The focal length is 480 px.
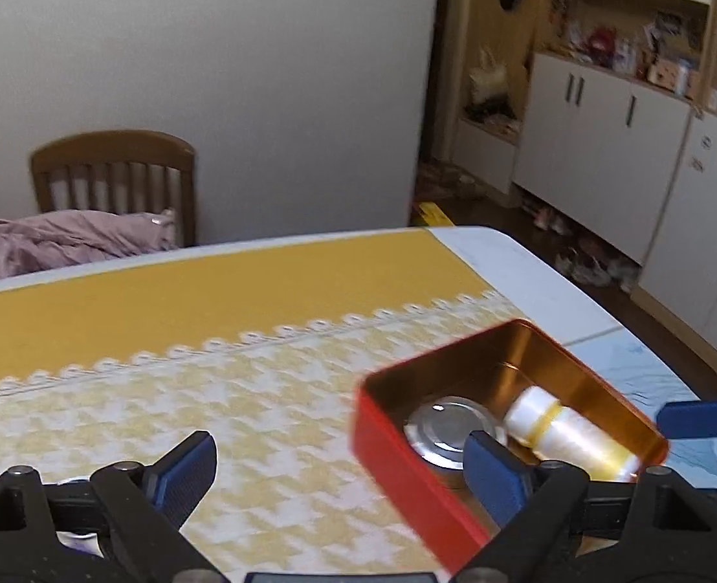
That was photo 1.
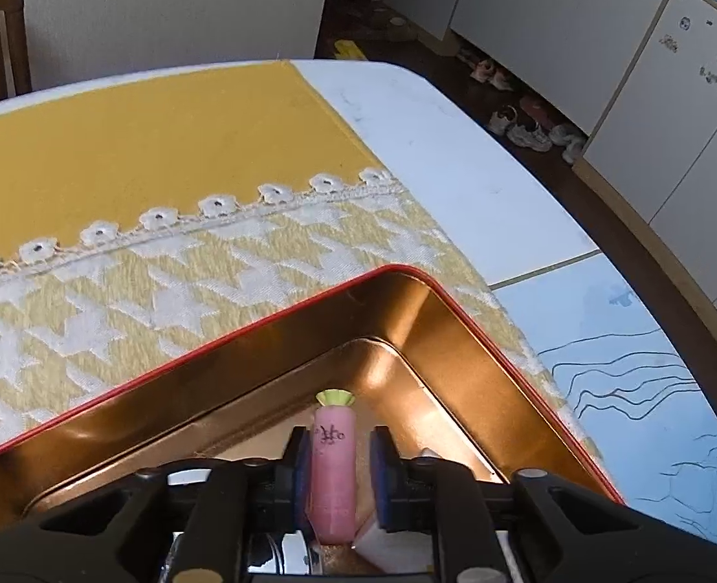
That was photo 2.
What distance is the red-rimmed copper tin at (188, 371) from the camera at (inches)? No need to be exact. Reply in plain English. 6 in from the camera.
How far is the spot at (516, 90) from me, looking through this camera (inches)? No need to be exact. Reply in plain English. 84 in, roughly.
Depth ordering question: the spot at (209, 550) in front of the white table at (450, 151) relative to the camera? yes
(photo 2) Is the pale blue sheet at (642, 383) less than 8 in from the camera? no
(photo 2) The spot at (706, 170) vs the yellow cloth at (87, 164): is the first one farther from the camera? yes
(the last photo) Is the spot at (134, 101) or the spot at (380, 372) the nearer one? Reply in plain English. Going with the spot at (380, 372).
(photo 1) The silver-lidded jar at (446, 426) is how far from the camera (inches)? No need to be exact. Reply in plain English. Roughly 14 in.
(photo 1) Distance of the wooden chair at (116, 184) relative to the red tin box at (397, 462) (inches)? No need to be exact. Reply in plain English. 41 in or so.
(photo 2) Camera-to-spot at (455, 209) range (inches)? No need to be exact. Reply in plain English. Looks like 13 in.
